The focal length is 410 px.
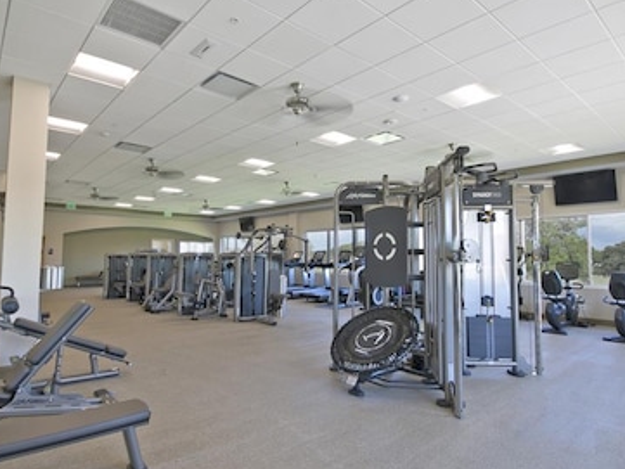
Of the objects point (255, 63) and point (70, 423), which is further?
point (255, 63)

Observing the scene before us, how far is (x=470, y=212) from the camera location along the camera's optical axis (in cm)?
495

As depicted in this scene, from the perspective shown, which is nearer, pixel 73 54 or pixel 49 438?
pixel 49 438

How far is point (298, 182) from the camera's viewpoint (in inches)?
411

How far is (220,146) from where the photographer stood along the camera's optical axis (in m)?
7.26

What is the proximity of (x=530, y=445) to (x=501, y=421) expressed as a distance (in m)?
0.40

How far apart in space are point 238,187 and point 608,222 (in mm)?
8367

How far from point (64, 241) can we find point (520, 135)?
618 inches

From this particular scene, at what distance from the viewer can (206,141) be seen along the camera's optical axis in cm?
695

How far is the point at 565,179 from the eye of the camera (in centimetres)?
826

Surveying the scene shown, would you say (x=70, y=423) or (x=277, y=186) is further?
(x=277, y=186)

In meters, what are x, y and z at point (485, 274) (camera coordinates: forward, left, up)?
(4.76, -1.97, -0.45)

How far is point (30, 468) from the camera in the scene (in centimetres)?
227

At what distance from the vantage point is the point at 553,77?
4.50 m

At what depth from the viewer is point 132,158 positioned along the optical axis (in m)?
8.13

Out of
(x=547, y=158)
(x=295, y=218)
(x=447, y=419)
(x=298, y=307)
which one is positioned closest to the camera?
(x=447, y=419)

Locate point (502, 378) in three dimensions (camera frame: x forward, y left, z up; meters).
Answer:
(4.17, -1.90, -1.44)

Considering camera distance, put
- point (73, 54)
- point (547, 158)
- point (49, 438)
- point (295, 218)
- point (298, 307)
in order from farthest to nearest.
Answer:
point (295, 218) > point (298, 307) > point (547, 158) > point (73, 54) > point (49, 438)

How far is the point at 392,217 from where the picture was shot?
13.6ft

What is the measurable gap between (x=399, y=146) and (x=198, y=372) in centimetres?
497

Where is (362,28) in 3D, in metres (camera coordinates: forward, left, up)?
(3.64, -0.43, 1.81)

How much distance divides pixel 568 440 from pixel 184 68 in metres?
4.62

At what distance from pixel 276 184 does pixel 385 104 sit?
5.69 m
